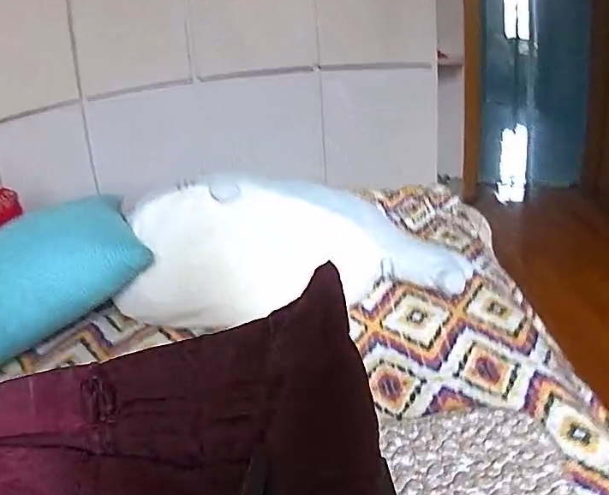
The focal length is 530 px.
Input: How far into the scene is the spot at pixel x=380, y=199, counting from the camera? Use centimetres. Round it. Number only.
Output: 110
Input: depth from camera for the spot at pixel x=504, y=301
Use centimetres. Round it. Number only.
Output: 71
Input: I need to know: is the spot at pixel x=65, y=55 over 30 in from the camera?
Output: yes
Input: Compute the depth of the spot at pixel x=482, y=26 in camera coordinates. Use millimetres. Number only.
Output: 2565
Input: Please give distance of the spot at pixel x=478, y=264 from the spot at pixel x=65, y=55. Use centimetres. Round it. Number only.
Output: 159
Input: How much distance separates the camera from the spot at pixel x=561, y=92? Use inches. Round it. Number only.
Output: 108
